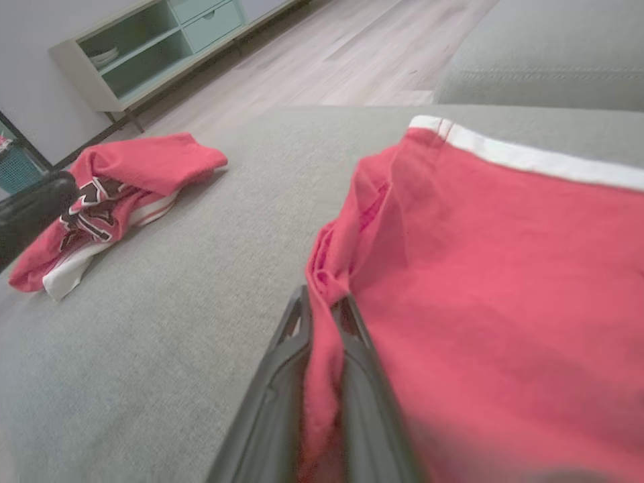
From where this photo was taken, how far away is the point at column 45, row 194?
180 millimetres.

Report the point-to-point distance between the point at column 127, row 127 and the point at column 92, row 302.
2118 millimetres.

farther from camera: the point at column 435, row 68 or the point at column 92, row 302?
The point at column 435, row 68.

